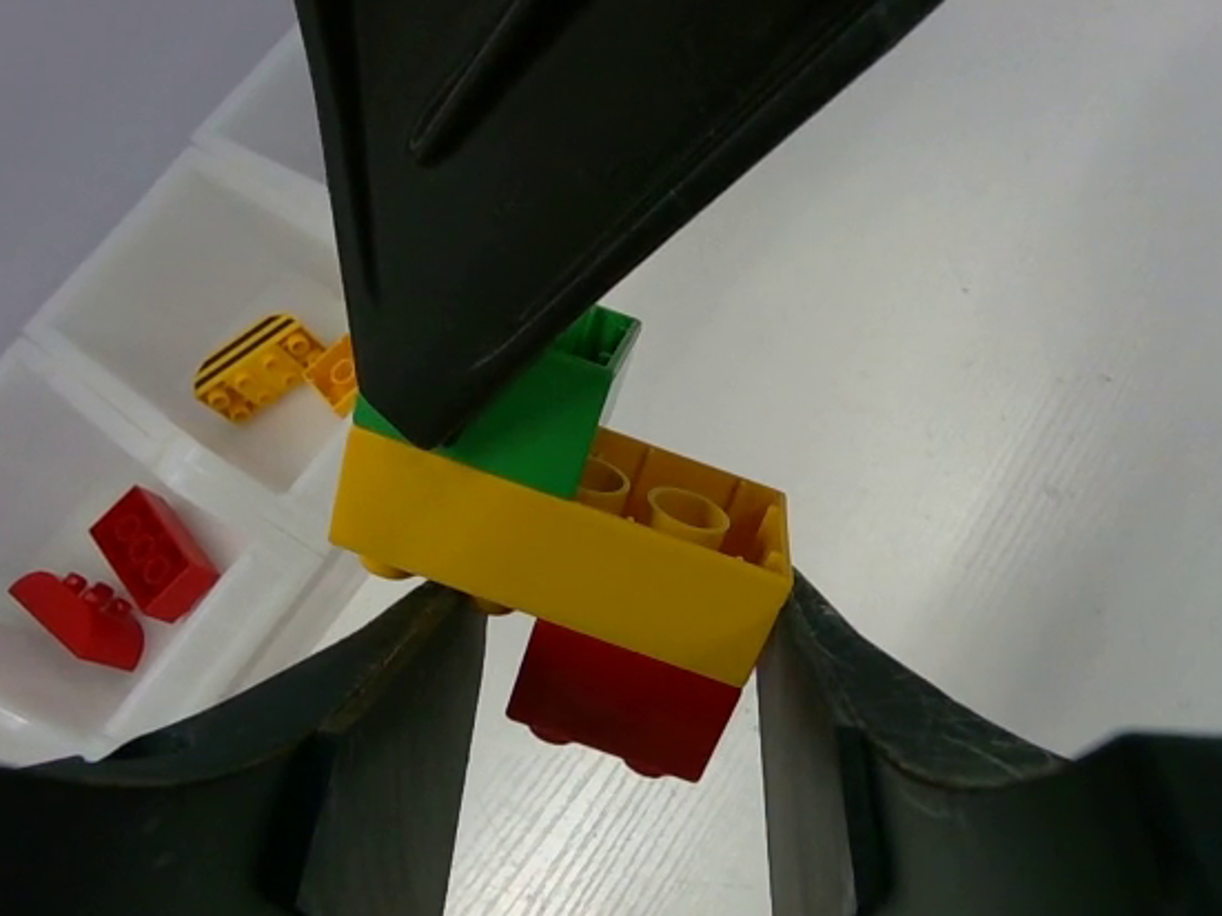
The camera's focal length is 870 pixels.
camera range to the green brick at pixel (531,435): 11.2 cm
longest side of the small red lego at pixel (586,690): 3.1 cm
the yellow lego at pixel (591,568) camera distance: 11.7 cm
